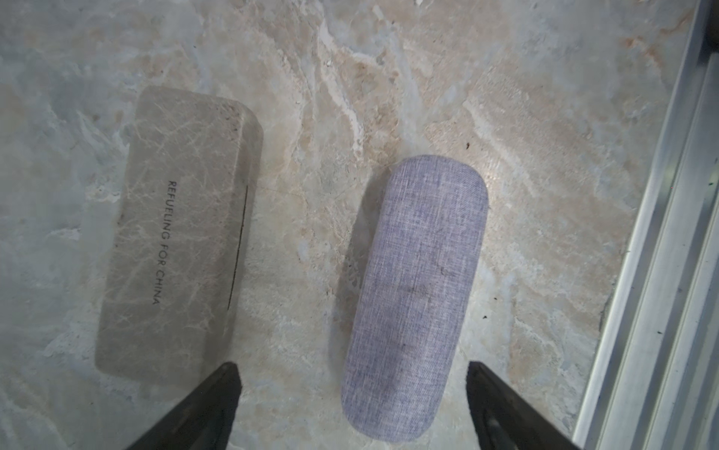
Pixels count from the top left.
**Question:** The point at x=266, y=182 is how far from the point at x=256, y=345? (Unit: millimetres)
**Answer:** Approx. 107mm

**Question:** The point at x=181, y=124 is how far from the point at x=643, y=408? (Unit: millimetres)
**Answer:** Approx. 344mm

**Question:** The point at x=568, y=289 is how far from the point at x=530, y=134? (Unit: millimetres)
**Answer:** Approx. 103mm

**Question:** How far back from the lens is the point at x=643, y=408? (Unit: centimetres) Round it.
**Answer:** Approx. 17cm

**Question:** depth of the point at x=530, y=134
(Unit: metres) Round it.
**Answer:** Approx. 0.17m

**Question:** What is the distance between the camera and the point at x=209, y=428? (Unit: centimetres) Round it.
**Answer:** Approx. 7cm

